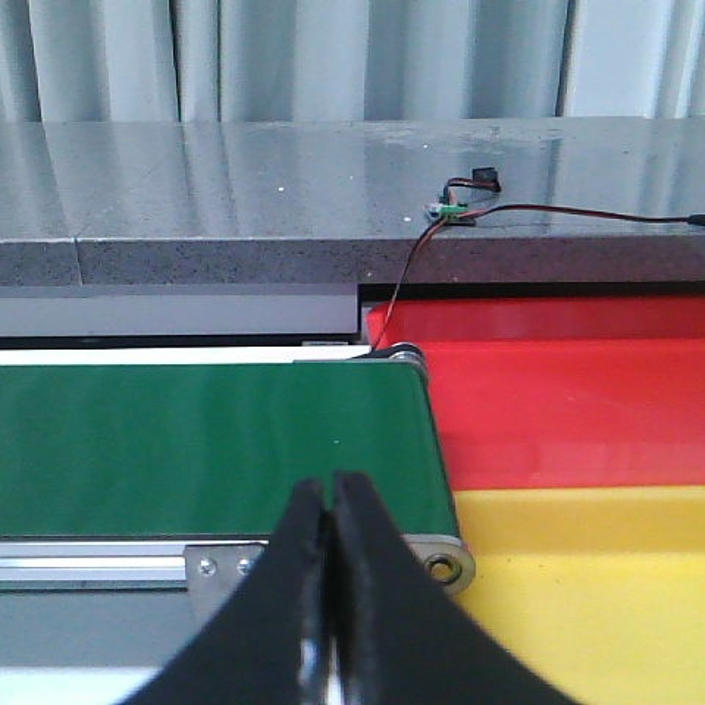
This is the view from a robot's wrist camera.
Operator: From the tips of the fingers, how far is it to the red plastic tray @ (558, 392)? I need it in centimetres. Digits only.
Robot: 44
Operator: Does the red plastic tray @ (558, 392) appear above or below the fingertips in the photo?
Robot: above
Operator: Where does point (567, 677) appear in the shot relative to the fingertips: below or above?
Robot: below
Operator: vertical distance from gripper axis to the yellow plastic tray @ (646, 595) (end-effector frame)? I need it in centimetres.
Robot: 17 down
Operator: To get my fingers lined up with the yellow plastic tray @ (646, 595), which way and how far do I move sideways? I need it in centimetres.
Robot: 15 to the right
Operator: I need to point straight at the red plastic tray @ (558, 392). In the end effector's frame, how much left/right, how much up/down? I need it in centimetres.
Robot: 16 to the right, then 15 down
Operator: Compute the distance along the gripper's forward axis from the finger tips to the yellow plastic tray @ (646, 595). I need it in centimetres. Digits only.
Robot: 18
